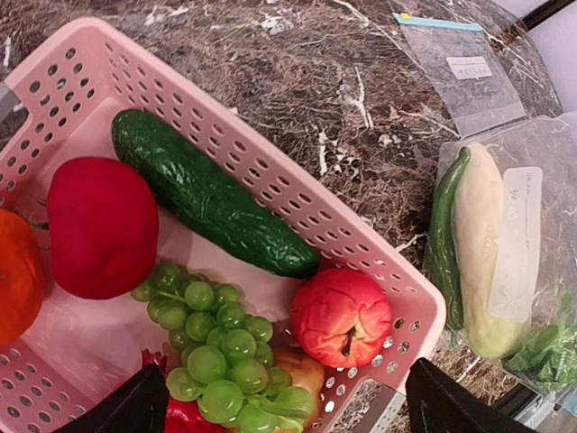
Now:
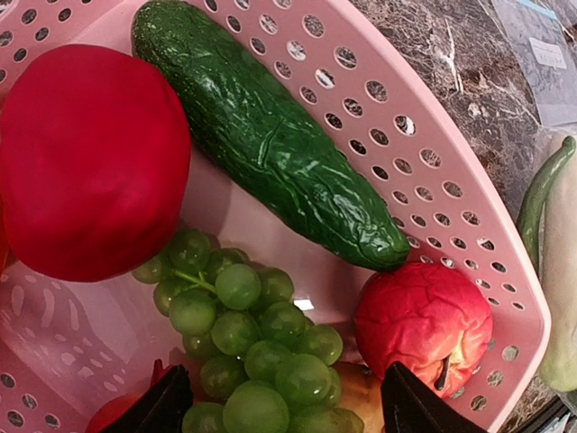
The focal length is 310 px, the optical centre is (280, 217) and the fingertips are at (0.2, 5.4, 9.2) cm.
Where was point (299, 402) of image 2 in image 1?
[234, 357]
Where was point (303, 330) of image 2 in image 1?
[244, 320]
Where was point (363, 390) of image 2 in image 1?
[296, 361]
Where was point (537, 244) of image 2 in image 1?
[451, 238]
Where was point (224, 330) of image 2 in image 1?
[192, 324]
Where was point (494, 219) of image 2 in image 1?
[356, 230]
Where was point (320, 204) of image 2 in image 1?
[243, 237]
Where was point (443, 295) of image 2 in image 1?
[335, 287]
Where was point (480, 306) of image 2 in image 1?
[367, 292]
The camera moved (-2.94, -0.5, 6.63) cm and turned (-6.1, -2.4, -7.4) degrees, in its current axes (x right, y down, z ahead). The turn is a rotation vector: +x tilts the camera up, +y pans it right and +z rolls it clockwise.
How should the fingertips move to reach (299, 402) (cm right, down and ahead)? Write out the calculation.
Same point in image 1: (234, 357)
Lens distortion: too large to triangulate
Depth by eye: about 8.3 cm
Right of the camera: about 0.6 cm
Down from the camera: about 5.6 cm
From the fingertips = (right, down, depth) - fingertips = (0.6, 5.6, 8.3) - (0.2, 5.4, 9.2) = (0.4, 0.2, -0.9) cm
Between the fingers? yes
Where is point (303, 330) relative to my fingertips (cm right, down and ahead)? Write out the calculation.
Same point in image 1: (244, 320)
Lens distortion: too large to triangulate
Depth by eye: about 11.5 cm
Right of the camera: about 0.9 cm
Down from the camera: about 4.4 cm
From the fingertips = (right, down, depth) - fingertips = (0.9, 4.4, 11.5) - (0.2, 5.4, 9.2) = (0.7, -1.0, 2.3) cm
Between the fingers? no
